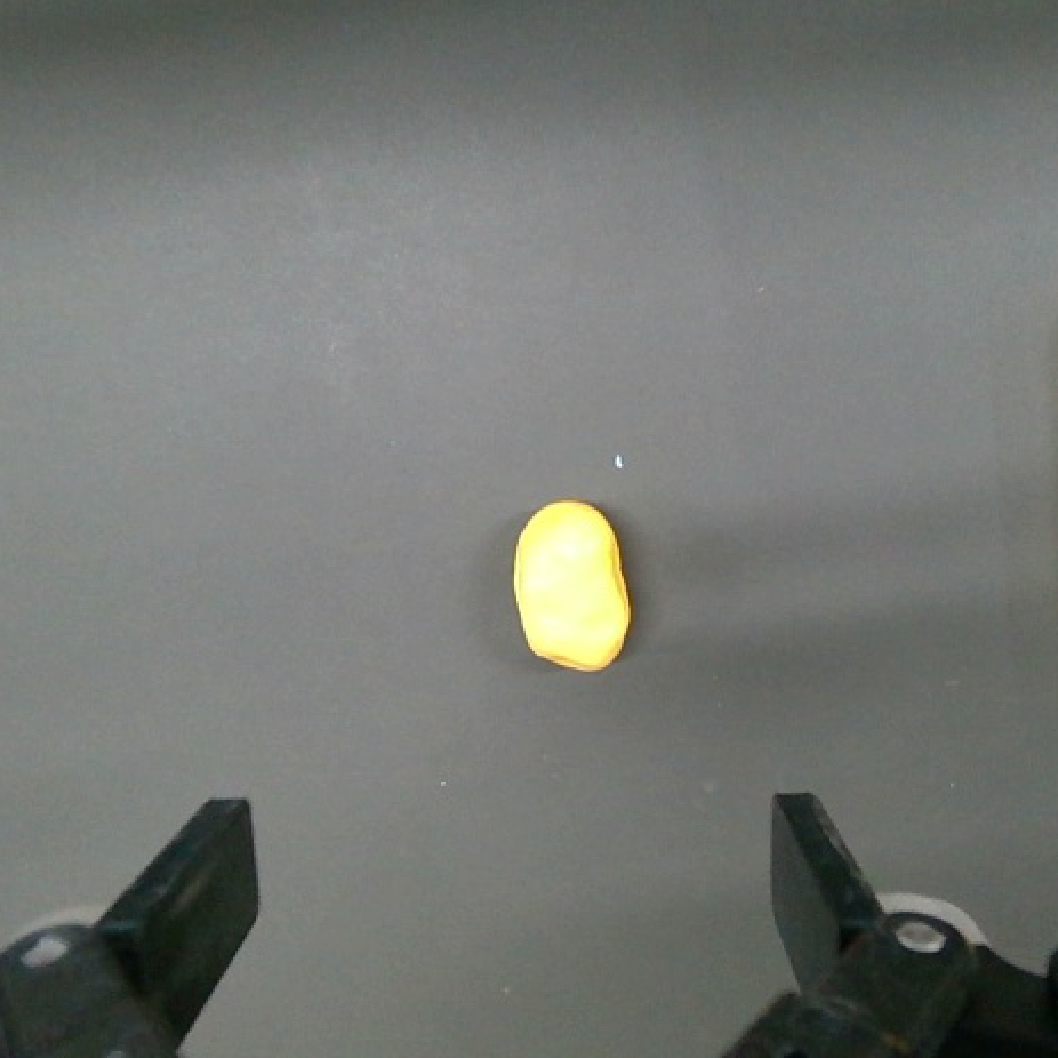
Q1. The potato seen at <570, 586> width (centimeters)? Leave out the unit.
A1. 6.0

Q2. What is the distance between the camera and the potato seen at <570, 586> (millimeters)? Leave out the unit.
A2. 460

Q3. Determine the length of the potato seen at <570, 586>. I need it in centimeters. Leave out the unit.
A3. 8.9

